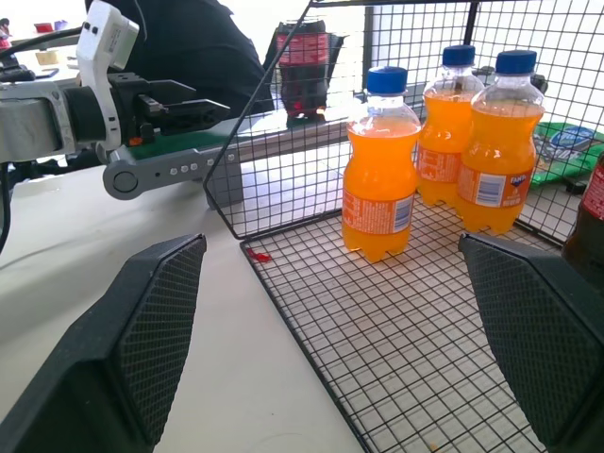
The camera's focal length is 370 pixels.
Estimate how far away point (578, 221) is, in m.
0.27
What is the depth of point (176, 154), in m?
0.39
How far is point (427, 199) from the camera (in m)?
0.42
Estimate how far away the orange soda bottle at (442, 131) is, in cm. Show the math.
True span ≈ 16.4 cm
Opposite edges: (424, 202), (465, 45)
Span in the image = √((465 - 424)² + (202 - 45)²) = 162 px
Distance = focal length × true span / span in the image = 370 × 16.4 / 162 = 37.5 cm
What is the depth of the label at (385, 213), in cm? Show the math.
True span ≈ 6.0 cm
Opposite edges: (342, 210), (411, 215)
Span in the image = √((411 - 342)² + (215 - 210)²) = 69 px
Distance = focal length × true span / span in the image = 370 × 6.0 / 69 = 32.2 cm
